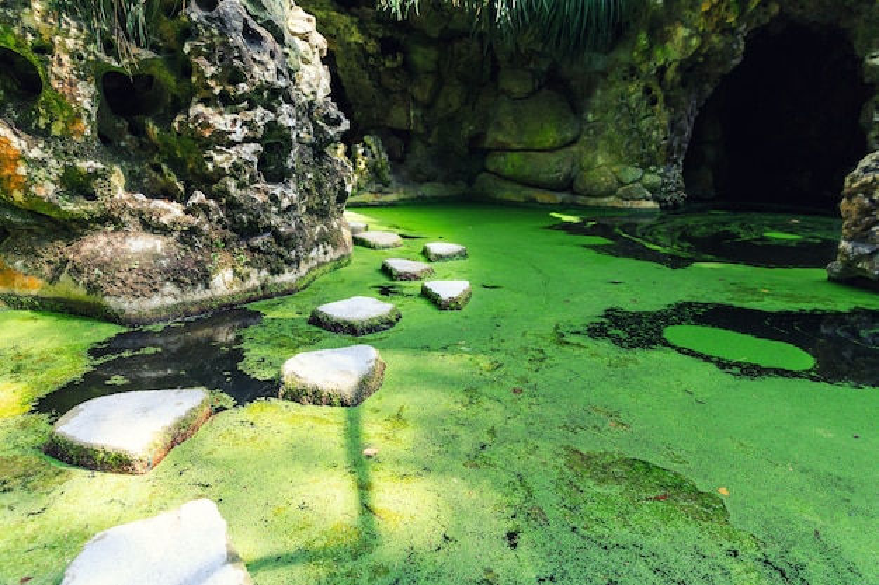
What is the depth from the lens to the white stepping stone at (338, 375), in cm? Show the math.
Opposite edges: (278, 386), (385, 372)
Physical size parallel to the image plane: about 31.0 cm
Size in pixels = sqrt((385 - 278)^2 + (386 - 372)^2) = 108 px
Focal length: about 530 px
Distance = focal length * physical size / size in pixels = 530 * 31.0 / 108 = 152.1 cm
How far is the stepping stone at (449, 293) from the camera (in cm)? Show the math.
Opposite edges: (421, 293), (472, 293)
Physical size parallel to the image plane: about 23.1 cm
Size in pixels = 472 - 421 = 51 px
Distance = focal length * physical size / size in pixels = 530 * 23.1 / 51 = 240.1 cm
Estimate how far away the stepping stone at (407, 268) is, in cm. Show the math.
Opposite edges: (380, 268), (433, 270)
Physical size parallel to the image plane: about 27.9 cm
Size in pixels = sqrt((433 - 380)^2 + (270 - 268)^2) = 53 px
Distance = focal length * physical size / size in pixels = 530 * 27.9 / 53 = 279.0 cm
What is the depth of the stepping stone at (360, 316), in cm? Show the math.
Opposite edges: (309, 323), (397, 308)
Physical size parallel to the image plane: about 35.0 cm
Size in pixels = sqrt((397 - 309)^2 + (323 - 308)^2) = 89 px
Distance = focal length * physical size / size in pixels = 530 * 35.0 / 89 = 208.4 cm
